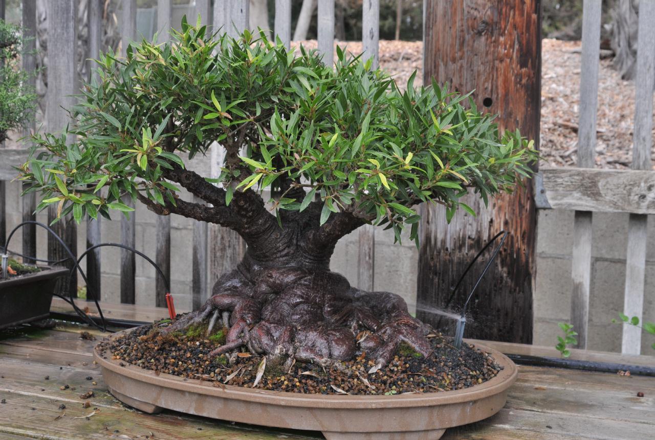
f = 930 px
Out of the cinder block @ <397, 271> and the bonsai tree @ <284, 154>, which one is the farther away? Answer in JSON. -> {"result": "cinder block"}
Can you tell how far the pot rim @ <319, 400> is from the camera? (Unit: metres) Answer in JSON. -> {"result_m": 1.37}
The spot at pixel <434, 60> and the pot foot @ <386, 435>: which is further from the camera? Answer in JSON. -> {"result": "spot at pixel <434, 60>"}
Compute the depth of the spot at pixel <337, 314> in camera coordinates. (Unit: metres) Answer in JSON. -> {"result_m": 1.56}
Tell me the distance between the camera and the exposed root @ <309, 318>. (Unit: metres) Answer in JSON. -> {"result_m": 1.53}
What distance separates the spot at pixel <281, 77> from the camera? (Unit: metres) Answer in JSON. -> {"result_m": 1.44}
